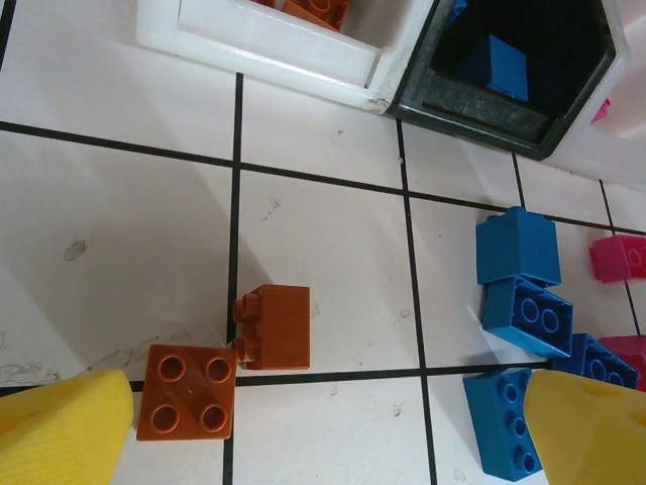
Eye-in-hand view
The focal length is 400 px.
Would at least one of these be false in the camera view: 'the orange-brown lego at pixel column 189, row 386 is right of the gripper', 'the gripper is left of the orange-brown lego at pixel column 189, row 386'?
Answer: Yes.
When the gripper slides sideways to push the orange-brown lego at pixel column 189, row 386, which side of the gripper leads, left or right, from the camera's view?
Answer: Left.
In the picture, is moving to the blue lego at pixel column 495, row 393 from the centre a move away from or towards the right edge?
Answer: Towards.
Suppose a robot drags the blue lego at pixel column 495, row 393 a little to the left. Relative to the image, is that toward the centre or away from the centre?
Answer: Toward the centre.
